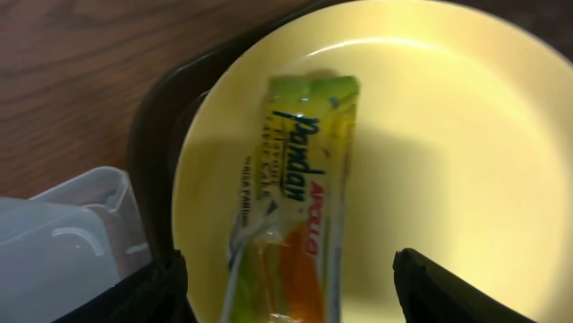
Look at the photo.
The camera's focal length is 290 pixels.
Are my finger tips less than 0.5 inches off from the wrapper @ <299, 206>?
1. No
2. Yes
1.
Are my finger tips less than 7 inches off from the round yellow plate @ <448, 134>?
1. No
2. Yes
2.
